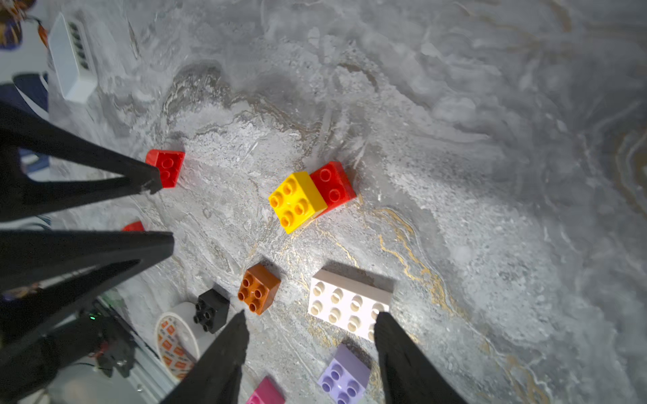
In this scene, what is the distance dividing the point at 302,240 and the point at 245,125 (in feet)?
0.399

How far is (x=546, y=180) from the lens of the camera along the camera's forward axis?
0.444ft

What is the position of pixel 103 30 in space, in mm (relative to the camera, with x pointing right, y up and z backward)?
(-301, 223, -323)

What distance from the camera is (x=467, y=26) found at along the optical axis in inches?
5.71

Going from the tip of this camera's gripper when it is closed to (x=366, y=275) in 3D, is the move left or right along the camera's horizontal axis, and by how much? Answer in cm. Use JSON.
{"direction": "right", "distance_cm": 4.3}

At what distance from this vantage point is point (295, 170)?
0.687ft

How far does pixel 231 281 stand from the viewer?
26.0 cm

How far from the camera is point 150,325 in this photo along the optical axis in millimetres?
347

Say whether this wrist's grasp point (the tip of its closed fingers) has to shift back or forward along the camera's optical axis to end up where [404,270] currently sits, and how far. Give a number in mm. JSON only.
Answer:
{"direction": "forward", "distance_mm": 80}

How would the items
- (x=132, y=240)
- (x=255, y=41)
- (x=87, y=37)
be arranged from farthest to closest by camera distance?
(x=87, y=37) > (x=255, y=41) > (x=132, y=240)

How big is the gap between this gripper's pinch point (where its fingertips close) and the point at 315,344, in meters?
0.148

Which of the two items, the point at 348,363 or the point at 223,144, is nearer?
the point at 348,363

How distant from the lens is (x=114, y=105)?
1.077ft

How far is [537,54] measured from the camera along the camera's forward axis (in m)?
0.132

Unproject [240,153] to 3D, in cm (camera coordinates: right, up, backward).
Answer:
(-7.7, 4.3, -23.6)

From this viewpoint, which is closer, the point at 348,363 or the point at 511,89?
the point at 511,89

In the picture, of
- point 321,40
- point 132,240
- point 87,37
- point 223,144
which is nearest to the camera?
point 132,240

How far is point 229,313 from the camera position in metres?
0.266

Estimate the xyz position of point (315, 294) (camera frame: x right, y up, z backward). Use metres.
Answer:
(0.001, -0.074, -0.186)

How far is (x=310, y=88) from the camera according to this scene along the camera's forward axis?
0.195 meters

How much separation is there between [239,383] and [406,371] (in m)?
0.061

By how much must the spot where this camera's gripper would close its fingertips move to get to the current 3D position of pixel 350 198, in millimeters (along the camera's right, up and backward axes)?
(27, 50, -77)

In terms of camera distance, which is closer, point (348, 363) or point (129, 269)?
point (129, 269)

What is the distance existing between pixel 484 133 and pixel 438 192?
0.044 metres

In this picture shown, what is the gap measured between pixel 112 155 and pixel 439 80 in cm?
20.2

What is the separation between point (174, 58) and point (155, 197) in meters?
0.166

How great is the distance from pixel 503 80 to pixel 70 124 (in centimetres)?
60.3
